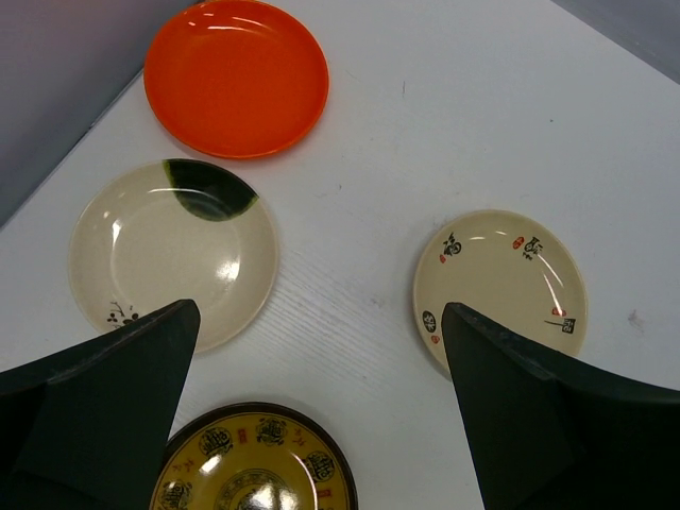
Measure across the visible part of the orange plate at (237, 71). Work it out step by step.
Real span ≈ 15.1 cm
Edge pixels: (145, 79), (328, 79)
Span in pixels = 328 − 145 = 183 px
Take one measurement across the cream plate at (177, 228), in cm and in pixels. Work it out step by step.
Real span ≈ 15.2 cm
Edge pixels: (74, 231), (276, 272)
Span in pixels = √((276 − 74)² + (272 − 231)²) = 206 px
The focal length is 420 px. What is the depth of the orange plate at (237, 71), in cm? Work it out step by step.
Distance = focal length × real span / span in pixels = 420 × 15.1 / 183 = 34.7 cm
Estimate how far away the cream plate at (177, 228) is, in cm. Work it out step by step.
Distance = focal length × real span / span in pixels = 420 × 15.2 / 206 = 31.0 cm
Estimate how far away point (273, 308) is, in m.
0.32
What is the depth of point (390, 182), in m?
0.36
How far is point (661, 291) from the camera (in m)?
0.37
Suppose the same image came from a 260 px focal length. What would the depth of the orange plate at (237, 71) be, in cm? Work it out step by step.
Distance = focal length × real span / span in pixels = 260 × 15.1 / 183 = 21.5 cm
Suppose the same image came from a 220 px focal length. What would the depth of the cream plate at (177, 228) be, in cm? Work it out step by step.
Distance = focal length × real span / span in pixels = 220 × 15.2 / 206 = 16.2 cm
